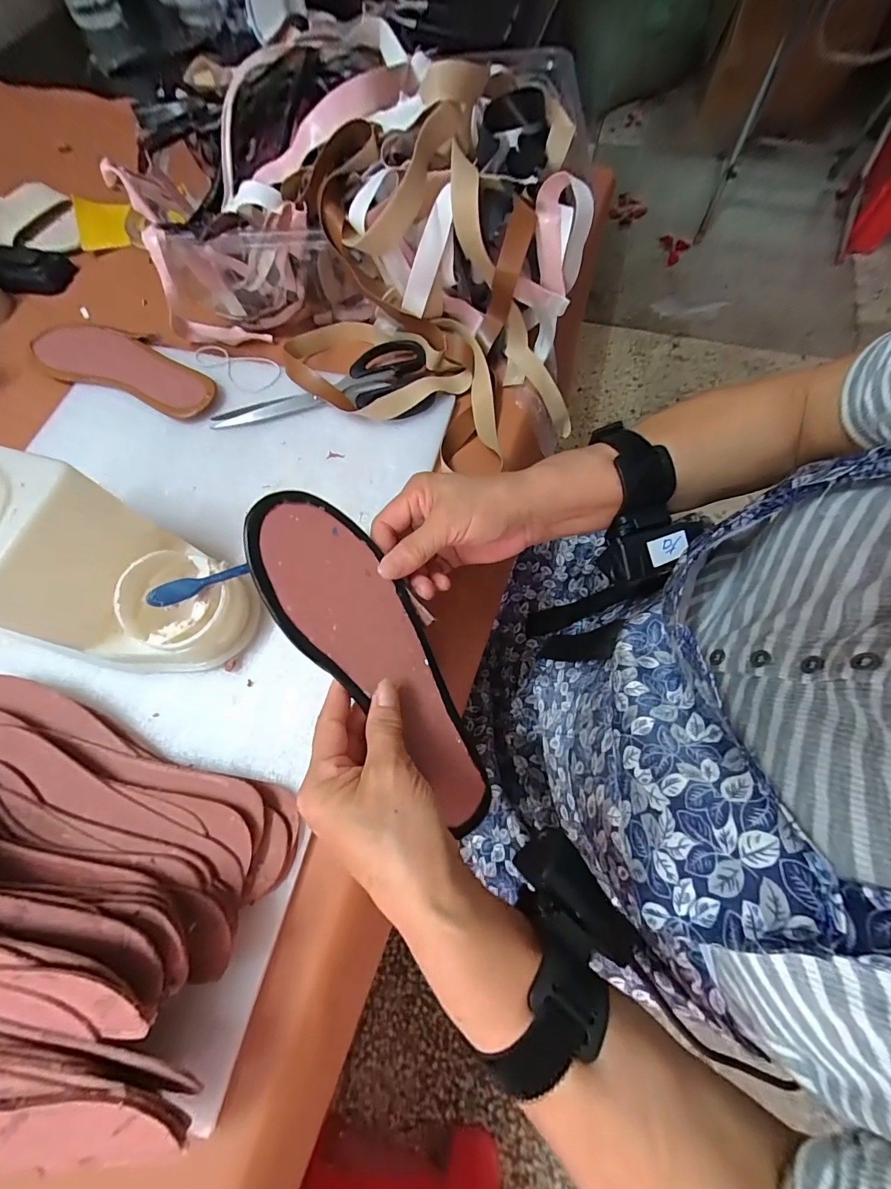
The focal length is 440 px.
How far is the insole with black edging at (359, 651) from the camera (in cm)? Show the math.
Edge pixels: (258, 500), (488, 809)
Actual size ≈ 23.8 cm
Apparent size = √((488 − 258)² + (809 − 500)²) = 385 px
Distance from the camera = focal length × actual size ÷ apparent size = 440 × 23.8 ÷ 385 = 27.2 cm
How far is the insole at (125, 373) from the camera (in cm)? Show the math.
Edge pixels: (35, 338), (216, 398)
Actual size ≈ 18.2 cm
Apparent size = √((216 − 35)² + (398 − 338)²) = 191 px
Distance from the camera = focal length × actual size ÷ apparent size = 440 × 18.2 ÷ 191 = 41.9 cm
